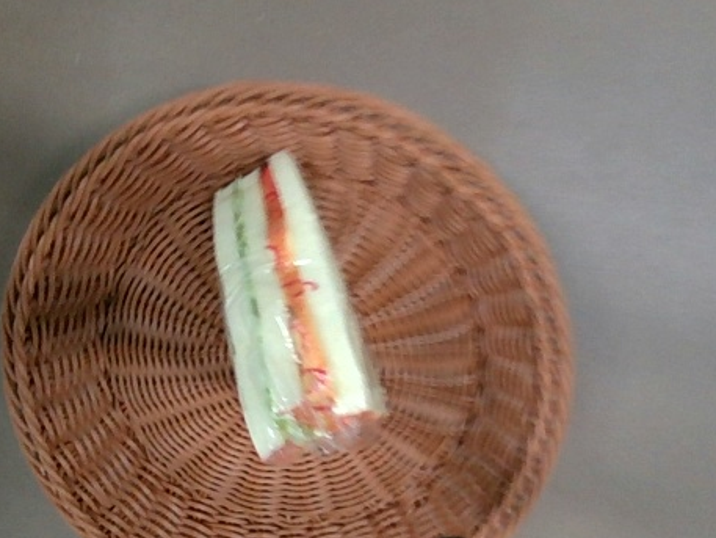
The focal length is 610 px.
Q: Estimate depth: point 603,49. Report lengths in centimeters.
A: 32.8 centimeters
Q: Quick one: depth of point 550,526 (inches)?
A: 14.7 inches
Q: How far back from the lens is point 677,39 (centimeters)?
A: 32.6 centimeters
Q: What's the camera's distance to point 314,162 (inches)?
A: 12.8 inches
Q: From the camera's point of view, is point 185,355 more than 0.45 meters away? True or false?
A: false
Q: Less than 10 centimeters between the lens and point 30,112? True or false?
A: false
